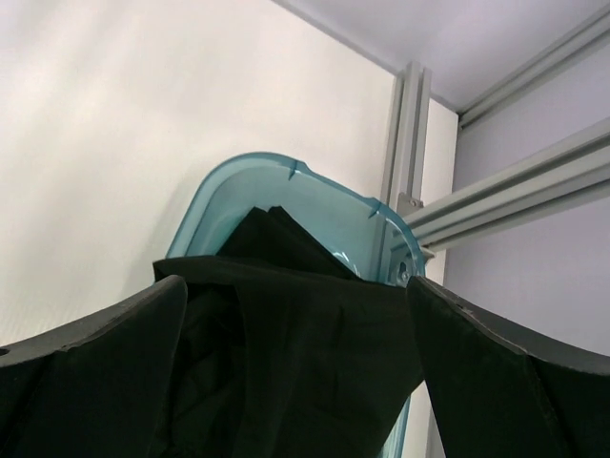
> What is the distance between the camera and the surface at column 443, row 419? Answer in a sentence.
In camera coordinates, the surface at column 443, row 419 has a depth of 4.4 inches.
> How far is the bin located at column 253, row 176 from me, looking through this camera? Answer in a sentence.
The bin located at column 253, row 176 has a depth from the camera of 14.5 inches.
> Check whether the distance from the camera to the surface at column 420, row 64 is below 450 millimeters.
no
